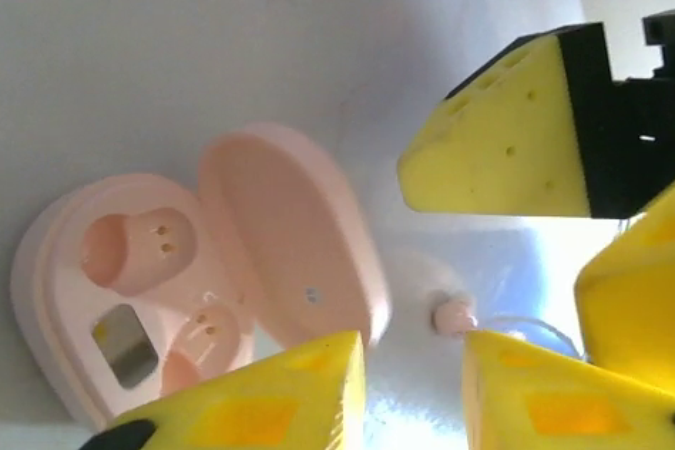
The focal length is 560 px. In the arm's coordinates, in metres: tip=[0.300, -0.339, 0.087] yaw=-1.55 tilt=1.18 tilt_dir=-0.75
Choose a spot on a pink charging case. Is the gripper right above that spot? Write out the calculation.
Pink charging case: at (118, 301)
Where the gripper would land: (413, 358)
Offset right in the picture ≈ -0.021 m
Offset up in the picture ≈ 0.009 m
Picture right, in the arm's axes = (cos(yaw), sin(yaw)) = (cos(-1.55), sin(-1.55)) = (0.021, -1.000)
Picture up, in the arm's axes = (-sin(yaw), cos(yaw)) = (1.000, 0.021)
Move = offset right × picture right + offset up × picture up = -0.021 × (0.021, -1.000) + 0.009 × (1.000, 0.021) = (0.009, 0.021) m
New position = tip + move = (0.300, -0.339) + (0.009, 0.021) = (0.309, -0.318) m
Length of the move = √(0.009² + 0.021²) = 0.023 m
Lined up (within 0.02 m)? 0.023 ≥ 0.02, so no
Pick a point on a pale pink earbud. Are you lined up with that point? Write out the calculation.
Pale pink earbud: at (450, 314)
Where the gripper would land: (413, 358)
Offset right in the picture ≈ 0.139 m
Offset up in the picture ≈ 0.006 m
Picture right, in the arm's axes = (cos(yaw), sin(yaw)) = (cos(-1.55), sin(-1.55)) = (0.021, -1.000)
Picture up, in the arm's axes = (-sin(yaw), cos(yaw)) = (1.000, 0.021)
Move = offset right × picture right + offset up × picture up = 0.139 × (0.021, -1.000) + 0.006 × (1.000, 0.021) = (0.009, -0.139) m
New position = tip + move = (0.300, -0.339) + (0.009, -0.139) = (0.309, -0.478) m
Length of the move = √(0.009² + (-0.139)²) = 0.139 m
Lined up (within 0.02 m)? 0.139 ≥ 0.02, so no
